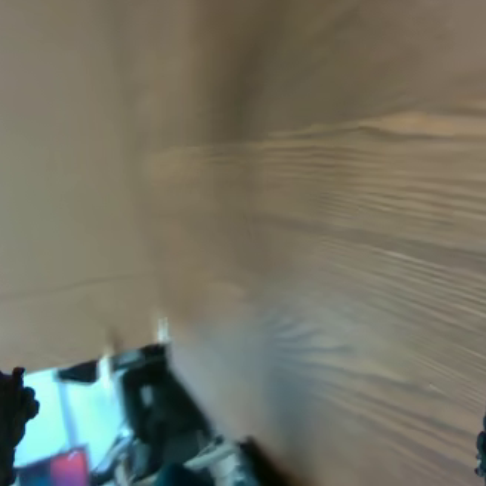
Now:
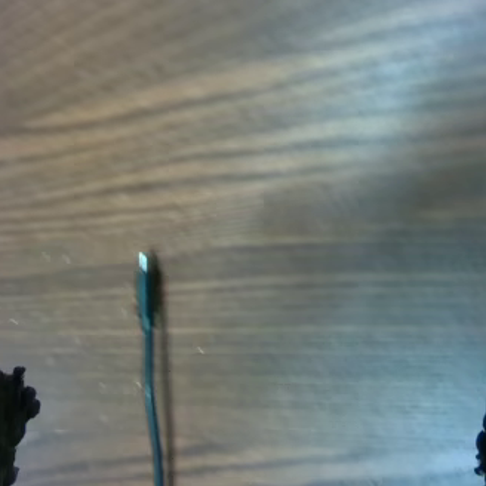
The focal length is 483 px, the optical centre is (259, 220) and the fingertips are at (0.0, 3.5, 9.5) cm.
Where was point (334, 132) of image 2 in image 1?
out of view
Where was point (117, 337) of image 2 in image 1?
out of view
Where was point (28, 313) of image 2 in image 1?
[433, 278]
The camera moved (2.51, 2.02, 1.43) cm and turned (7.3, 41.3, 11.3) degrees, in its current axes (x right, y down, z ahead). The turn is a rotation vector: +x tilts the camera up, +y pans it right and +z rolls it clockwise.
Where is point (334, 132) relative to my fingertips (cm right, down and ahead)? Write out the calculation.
Match in image 1: out of view, so can't triangulate
Depth by eye ≈ 18.0 cm
Right of the camera = (x - centre x) × depth / focal length = (334 - 259) × 18.0 / 483 = 2.8 cm
Down from the camera = (y - centre y) × depth / focal length = (132 - 220) × 18.0 / 483 = -3.3 cm
From the fingertips = (right, down, depth) - fingertips = (2.8, -3.3, 18.0) - (0.0, 3.5, 9.5) = (2.8, -6.8, 8.5) cm
Between the fingers? no
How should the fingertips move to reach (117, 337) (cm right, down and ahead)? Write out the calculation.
Match in image 1: out of view, so can't triangulate
Depth by eye ≈ 23.7 cm
Right of the camera = (x - centre x) × depth / focal length = (117 - 259) × 23.7 / 483 = -7.0 cm
Down from the camera = (y - centre y) × depth / focal length = (337 - 220) × 23.7 / 483 = 5.7 cm
From the fingertips = (right, down, depth) - fingertips = (-7.0, 5.7, 23.7) - (0.0, 3.5, 9.5) = (-7.0, 2.2, 14.2) cm
Between the fingers? no
